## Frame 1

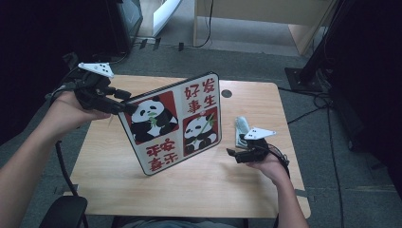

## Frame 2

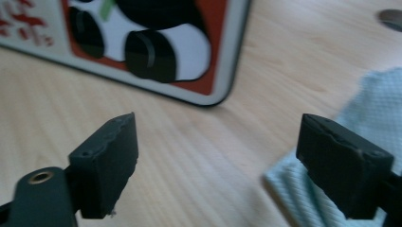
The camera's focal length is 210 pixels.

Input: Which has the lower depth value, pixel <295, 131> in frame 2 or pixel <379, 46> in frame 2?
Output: Should be pixel <295, 131> in frame 2.
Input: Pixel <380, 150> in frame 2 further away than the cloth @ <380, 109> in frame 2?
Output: Nope
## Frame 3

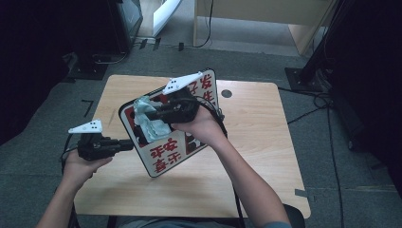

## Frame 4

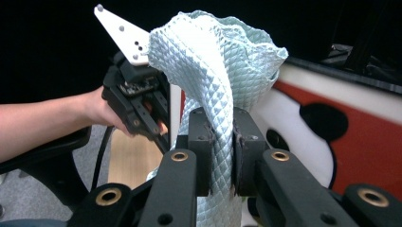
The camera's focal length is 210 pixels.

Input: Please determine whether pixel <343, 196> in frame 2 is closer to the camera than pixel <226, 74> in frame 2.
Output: Yep
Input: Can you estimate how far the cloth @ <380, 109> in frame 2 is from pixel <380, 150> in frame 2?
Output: Best guess: 96 mm.
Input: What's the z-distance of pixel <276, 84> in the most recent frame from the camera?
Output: Around 89 mm.
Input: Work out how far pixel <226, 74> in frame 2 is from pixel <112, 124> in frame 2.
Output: approx 97 mm
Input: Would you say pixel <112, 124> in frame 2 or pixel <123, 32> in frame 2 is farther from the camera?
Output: My answer is pixel <123, 32> in frame 2.
